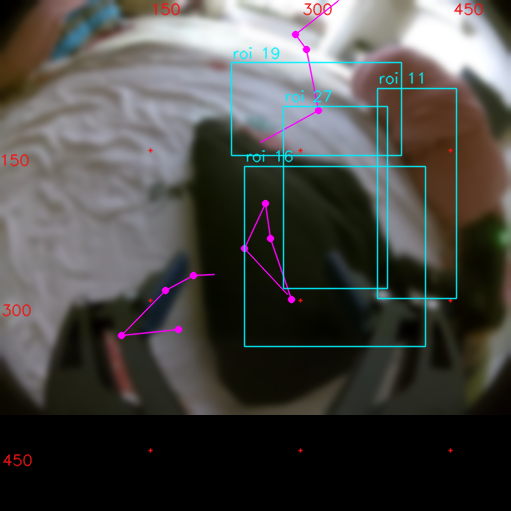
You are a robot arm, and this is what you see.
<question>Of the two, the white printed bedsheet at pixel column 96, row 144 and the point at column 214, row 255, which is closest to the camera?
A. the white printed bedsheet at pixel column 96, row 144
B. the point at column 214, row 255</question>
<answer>B.</answer>
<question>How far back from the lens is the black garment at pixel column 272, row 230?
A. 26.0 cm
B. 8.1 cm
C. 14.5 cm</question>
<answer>C.</answer>
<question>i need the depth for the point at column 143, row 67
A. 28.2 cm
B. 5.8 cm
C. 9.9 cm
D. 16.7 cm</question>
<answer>A.</answer>
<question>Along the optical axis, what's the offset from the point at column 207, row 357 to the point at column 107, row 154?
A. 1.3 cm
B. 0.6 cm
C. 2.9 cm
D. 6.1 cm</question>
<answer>D.</answer>
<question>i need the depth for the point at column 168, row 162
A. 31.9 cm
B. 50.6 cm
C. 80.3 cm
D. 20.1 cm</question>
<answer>D.</answer>
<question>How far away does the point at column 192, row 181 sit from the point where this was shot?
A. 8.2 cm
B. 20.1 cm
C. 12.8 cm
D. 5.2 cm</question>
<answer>B.</answer>
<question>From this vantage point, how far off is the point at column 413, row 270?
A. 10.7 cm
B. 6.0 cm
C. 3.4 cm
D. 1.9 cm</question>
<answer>A.</answer>
